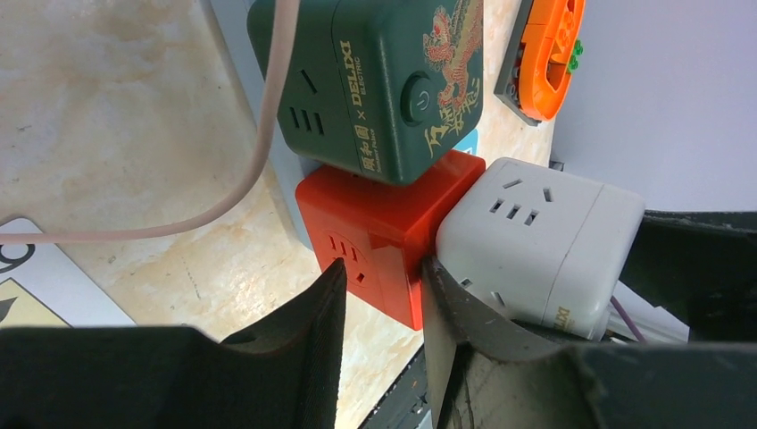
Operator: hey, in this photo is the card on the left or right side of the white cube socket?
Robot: left
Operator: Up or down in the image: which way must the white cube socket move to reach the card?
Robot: down
